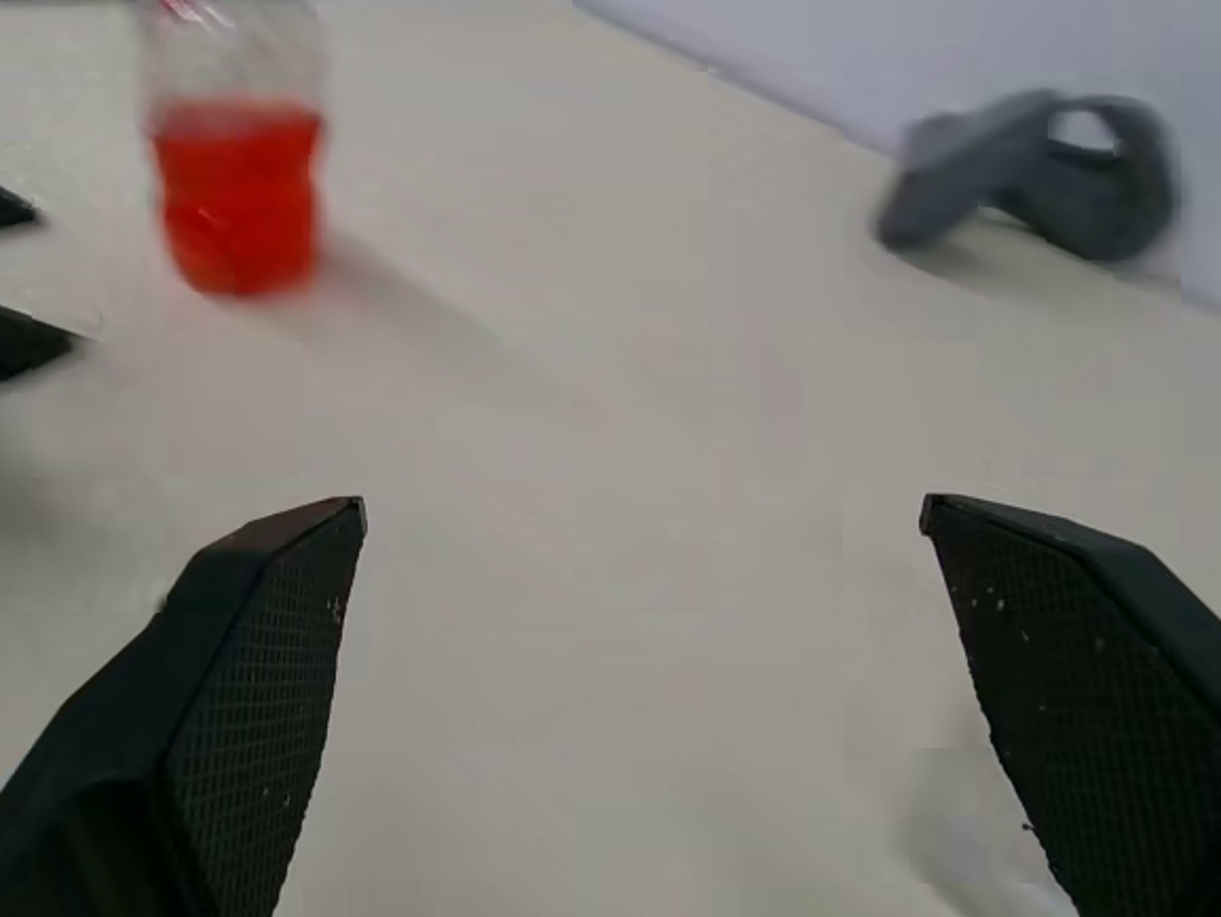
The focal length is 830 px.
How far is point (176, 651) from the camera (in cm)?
6.3
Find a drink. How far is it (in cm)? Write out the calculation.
Pixel: (218, 244)
Endpoints: (163, 196), (313, 196)
Size in pixels = 313 - 163 = 150 px
Actual size ≈ 5.3 cm
Depth = focal length · actual size / size in pixels = 830 · 5.3 / 150 = 29.3 cm
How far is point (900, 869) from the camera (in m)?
0.195
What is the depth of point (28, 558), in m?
0.224
